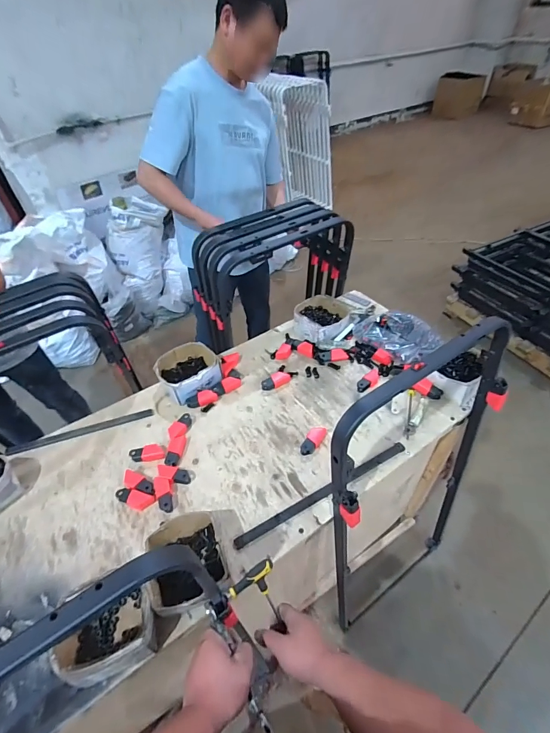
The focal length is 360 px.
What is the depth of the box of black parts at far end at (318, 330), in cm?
118.4
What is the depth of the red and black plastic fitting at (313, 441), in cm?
88.6
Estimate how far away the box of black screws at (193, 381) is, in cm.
107.5
